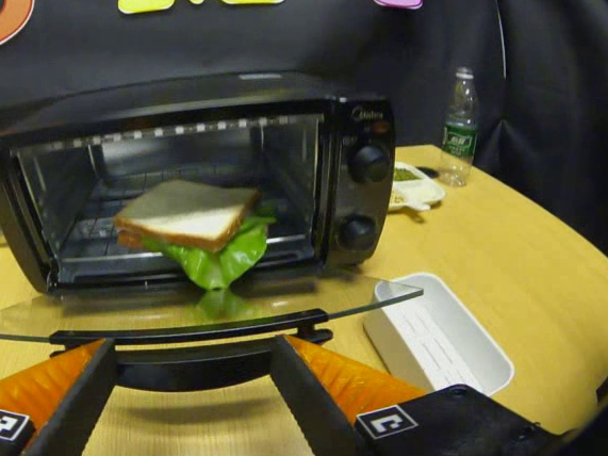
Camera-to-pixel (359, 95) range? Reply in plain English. About 9.2 inches.
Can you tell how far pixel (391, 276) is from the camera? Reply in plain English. That's 13.1 inches.
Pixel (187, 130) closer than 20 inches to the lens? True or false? True.
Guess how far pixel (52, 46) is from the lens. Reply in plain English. I'd say 14.5 inches.
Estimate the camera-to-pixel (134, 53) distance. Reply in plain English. The depth is 17.3 inches.
